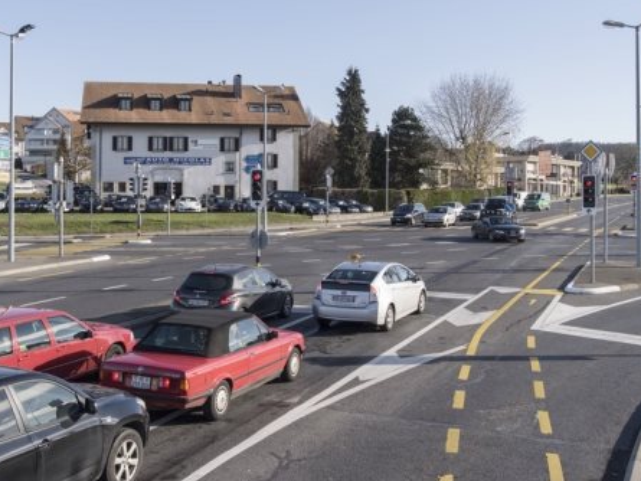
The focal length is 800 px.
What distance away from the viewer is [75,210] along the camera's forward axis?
6725 cm

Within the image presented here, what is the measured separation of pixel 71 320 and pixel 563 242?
3940 cm

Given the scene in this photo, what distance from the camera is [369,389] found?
12398 mm

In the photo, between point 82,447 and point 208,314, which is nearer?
point 82,447

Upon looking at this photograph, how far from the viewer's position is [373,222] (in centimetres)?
6873

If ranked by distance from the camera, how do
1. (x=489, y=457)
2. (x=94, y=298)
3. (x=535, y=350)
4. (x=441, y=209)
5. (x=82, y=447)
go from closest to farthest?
(x=82, y=447) < (x=489, y=457) < (x=535, y=350) < (x=94, y=298) < (x=441, y=209)

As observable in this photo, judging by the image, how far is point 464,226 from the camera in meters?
63.3

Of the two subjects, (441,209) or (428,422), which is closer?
(428,422)

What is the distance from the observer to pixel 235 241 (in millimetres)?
48241

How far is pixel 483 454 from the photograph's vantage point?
934cm

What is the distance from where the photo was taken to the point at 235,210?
230 ft

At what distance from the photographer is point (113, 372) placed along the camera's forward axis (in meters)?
10.2

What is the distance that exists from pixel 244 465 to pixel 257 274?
9854mm

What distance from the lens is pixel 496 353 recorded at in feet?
50.3

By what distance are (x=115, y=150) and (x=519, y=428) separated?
72.6 meters

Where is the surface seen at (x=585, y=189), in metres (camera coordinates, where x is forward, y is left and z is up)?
(26.14, -8.48, 1.63)

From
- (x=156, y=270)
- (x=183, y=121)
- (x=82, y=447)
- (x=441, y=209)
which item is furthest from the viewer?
(x=183, y=121)

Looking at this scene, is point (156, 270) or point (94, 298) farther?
point (156, 270)

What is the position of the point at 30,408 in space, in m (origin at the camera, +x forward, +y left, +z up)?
(6.87, 2.54, -1.47)

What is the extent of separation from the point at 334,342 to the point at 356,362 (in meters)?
1.98

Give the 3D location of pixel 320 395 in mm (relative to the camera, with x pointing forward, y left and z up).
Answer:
(11991, 1, -2325)

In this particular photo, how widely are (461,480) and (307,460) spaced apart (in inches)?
67.5

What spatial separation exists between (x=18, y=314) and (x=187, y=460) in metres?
3.90
